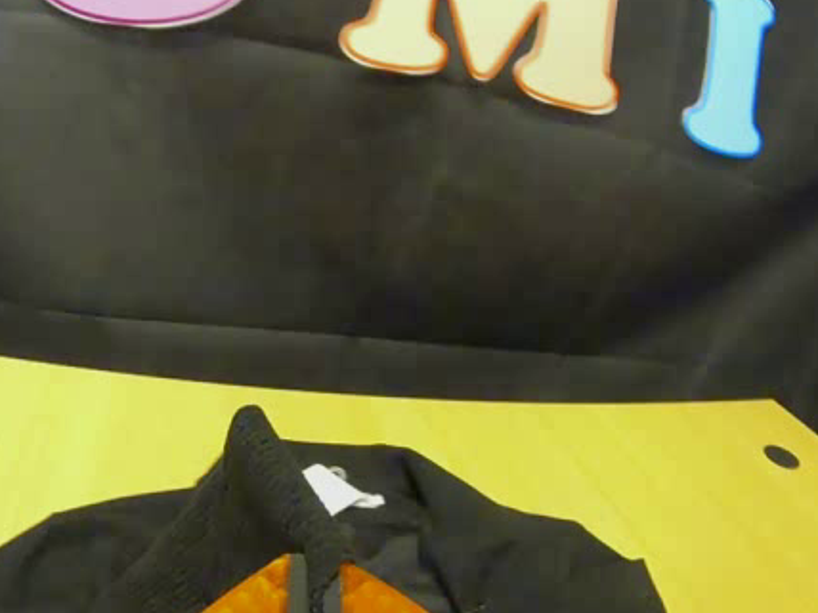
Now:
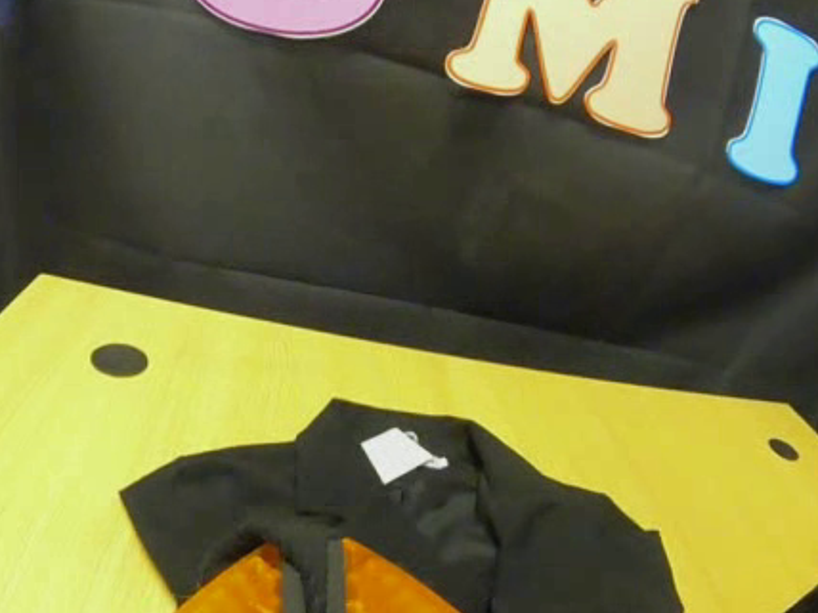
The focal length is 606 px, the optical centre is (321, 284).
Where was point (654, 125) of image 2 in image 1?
[598, 98]
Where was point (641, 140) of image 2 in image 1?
[584, 117]
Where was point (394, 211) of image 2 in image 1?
[294, 226]
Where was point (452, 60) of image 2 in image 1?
[349, 35]
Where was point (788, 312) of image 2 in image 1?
[762, 299]
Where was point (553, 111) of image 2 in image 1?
[478, 90]
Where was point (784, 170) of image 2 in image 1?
[747, 140]
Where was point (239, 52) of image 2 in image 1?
[95, 53]
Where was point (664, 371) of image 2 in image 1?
[632, 380]
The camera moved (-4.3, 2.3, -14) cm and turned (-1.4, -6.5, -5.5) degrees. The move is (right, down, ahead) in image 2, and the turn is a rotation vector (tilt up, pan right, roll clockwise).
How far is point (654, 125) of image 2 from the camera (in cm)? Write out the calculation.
Match in image 1: (598, 98)
Lens distortion: too large to triangulate
Depth by eye ≈ 71.9 cm
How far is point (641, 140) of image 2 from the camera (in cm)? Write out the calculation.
Match in image 1: (584, 117)
Lens distortion: too large to triangulate
Depth by eye ≈ 72.7 cm
